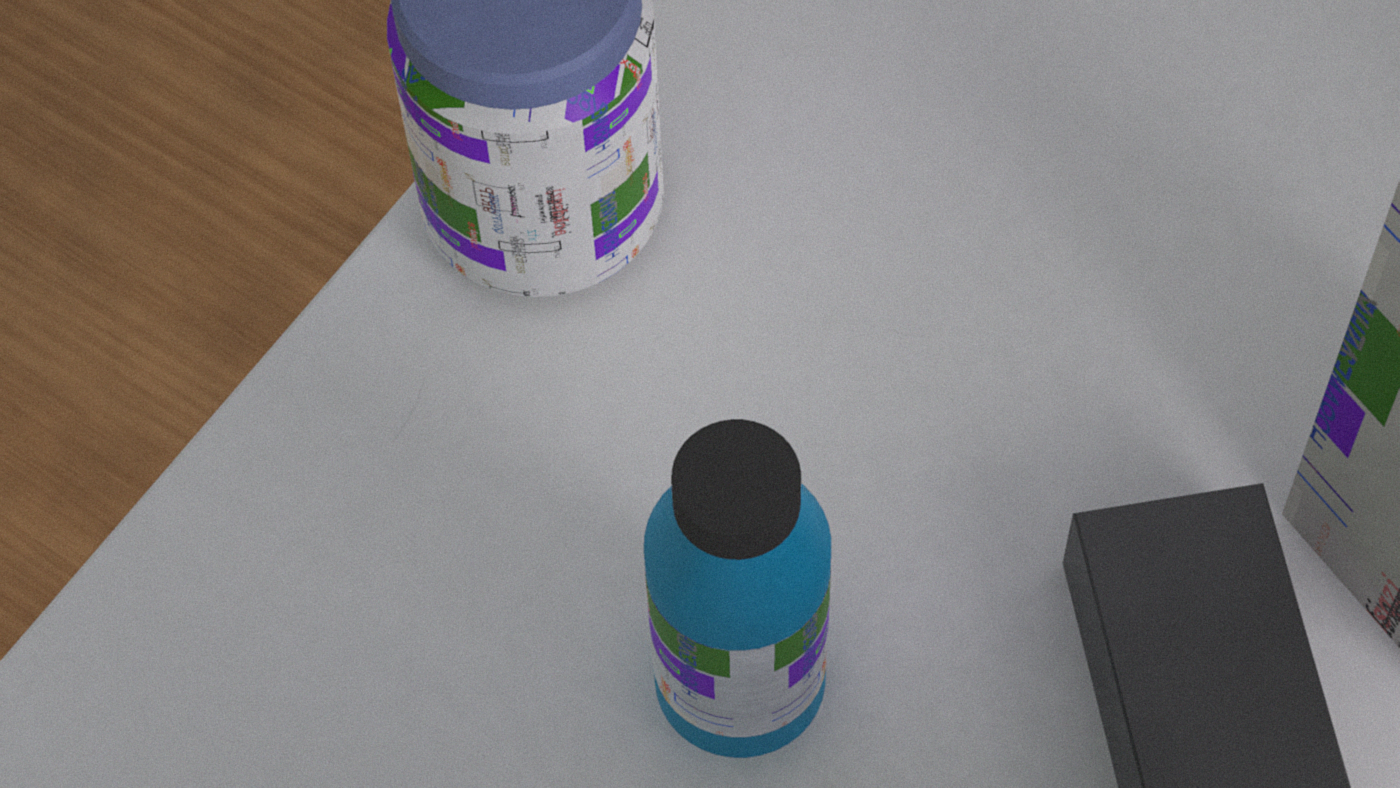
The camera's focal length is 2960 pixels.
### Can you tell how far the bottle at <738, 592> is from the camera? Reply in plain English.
The photo places the bottle at <738, 592> at a depth of 692 mm.

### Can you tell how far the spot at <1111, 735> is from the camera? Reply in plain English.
The photo places the spot at <1111, 735> at a depth of 764 mm.

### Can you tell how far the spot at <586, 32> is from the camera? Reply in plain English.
The photo places the spot at <586, 32> at a depth of 750 mm.

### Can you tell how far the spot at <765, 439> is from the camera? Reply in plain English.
The photo places the spot at <765, 439> at a depth of 683 mm.

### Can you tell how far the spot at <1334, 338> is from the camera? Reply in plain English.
The photo places the spot at <1334, 338> at a depth of 828 mm.

